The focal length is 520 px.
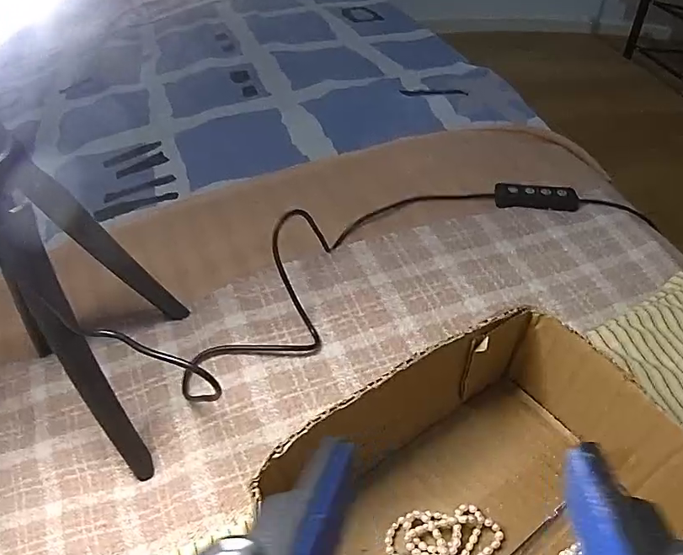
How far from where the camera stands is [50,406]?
0.283m

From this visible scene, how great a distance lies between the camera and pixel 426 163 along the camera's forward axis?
0.437 m

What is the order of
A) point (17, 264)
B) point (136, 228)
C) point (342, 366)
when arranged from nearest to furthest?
point (17, 264)
point (342, 366)
point (136, 228)

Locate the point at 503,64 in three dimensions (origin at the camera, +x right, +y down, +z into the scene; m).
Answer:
(0.447, -0.638, 1.390)

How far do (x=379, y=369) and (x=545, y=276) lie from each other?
0.139 m

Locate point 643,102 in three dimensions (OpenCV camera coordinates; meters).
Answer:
(0.856, -0.542, 1.280)

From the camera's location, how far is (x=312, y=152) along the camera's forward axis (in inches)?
18.62

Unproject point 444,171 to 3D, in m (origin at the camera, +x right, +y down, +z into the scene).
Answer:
(0.085, -0.091, 0.428)

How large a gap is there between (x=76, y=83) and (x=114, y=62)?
7.1 centimetres

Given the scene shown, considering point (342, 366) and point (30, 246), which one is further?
point (342, 366)

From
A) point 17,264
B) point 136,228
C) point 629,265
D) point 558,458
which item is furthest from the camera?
point 136,228

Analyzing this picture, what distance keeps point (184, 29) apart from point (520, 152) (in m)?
0.597

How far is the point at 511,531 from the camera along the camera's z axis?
0.707 ft

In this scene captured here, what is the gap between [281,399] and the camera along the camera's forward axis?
0.931 feet

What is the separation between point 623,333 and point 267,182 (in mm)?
294

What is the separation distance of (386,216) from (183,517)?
251 mm

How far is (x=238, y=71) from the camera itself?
62.3 cm

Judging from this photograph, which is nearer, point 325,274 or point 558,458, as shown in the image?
point 558,458

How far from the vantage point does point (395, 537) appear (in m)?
0.218

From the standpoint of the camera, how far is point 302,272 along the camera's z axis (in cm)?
34.9

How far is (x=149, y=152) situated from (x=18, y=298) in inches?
10.47

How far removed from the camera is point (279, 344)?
1.014 feet

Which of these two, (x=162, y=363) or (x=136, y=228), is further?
(x=136, y=228)
